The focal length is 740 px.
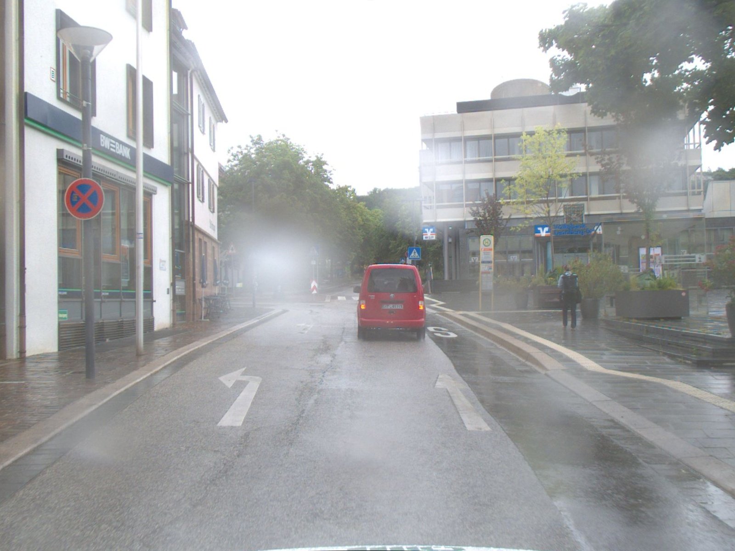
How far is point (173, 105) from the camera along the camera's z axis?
22006 millimetres

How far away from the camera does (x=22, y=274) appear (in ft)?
45.1

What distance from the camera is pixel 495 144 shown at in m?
63.1

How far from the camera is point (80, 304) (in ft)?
53.1

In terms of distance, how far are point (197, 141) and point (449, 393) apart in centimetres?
1987

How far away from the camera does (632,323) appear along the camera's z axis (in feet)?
61.1

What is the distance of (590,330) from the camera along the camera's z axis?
21.5 m

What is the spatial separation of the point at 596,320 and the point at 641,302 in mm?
1858

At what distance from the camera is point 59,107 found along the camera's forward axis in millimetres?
15442

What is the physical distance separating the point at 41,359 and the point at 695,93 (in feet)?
40.5

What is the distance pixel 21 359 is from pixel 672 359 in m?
11.9

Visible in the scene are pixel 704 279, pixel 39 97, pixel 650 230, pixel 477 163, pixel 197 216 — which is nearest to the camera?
pixel 704 279

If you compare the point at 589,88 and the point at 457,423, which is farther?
the point at 589,88

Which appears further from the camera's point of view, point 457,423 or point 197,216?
point 197,216

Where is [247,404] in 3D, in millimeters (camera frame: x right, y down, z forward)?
(-1433, 1461, 8839)

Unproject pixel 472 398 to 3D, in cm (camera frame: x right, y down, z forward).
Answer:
(135, 150, 951)

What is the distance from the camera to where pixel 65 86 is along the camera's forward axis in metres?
16.1

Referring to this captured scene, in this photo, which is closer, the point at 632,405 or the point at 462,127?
the point at 632,405

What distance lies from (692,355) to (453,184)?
51417mm

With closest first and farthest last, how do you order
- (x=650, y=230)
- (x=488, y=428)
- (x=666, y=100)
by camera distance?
(x=488, y=428)
(x=666, y=100)
(x=650, y=230)

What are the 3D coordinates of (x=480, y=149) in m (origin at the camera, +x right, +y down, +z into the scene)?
(10.26, -10.88, 67.11)

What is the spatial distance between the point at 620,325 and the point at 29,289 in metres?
14.1

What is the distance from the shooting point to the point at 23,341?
538 inches
